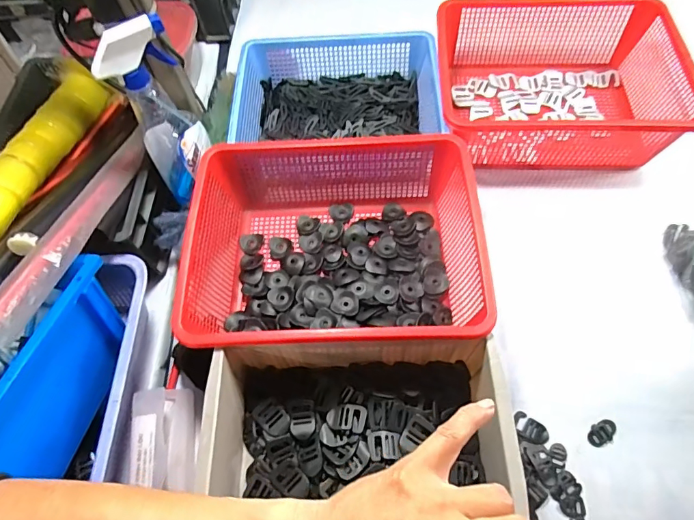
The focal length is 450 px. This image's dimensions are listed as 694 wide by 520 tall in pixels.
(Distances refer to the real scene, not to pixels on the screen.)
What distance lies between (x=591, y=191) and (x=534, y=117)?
0.155 m

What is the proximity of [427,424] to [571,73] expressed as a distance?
64.8cm

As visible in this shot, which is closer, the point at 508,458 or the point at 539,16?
the point at 508,458

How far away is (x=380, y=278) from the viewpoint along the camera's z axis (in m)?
0.597

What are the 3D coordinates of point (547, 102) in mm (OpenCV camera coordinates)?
(333, -262, 744)

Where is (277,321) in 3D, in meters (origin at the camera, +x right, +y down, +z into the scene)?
(-0.088, 0.078, 0.567)

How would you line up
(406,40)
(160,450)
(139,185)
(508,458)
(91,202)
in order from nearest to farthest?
(508,458)
(160,450)
(91,202)
(139,185)
(406,40)

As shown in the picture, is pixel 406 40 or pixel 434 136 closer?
pixel 434 136

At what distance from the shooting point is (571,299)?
0.605 meters

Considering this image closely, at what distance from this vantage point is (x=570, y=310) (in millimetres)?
595

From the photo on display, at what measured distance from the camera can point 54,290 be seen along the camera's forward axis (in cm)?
46.6

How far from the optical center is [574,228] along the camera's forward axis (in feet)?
2.194

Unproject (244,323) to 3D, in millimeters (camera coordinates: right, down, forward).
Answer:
(-130, 80, 569)

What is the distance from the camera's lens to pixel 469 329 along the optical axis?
46.1 centimetres

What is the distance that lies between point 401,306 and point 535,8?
0.566 m

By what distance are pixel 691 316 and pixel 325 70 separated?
651mm

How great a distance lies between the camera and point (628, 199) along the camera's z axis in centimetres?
64.8

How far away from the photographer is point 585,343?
569 mm

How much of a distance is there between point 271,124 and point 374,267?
0.301 meters

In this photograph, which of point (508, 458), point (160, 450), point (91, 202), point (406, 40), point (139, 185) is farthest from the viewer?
point (406, 40)

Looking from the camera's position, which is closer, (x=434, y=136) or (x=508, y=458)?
(x=508, y=458)

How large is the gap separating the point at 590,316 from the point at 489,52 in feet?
1.601

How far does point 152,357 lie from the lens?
1.938 feet
